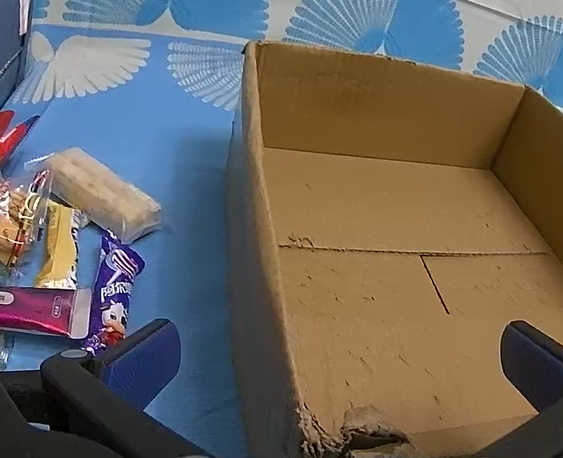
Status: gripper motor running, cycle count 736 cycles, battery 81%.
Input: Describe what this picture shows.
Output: A gripper is over an open, empty cardboard box, with several small wrapped items to its left on a blue and white patterned cloth.
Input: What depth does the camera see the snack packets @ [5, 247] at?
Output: 30.5 centimeters
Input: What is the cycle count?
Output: 736 cycles
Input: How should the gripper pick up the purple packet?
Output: Gently, without crushing it.
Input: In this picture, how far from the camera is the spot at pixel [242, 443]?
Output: 26.2 centimeters
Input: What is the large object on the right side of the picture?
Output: It is an open, empty cardboard box.
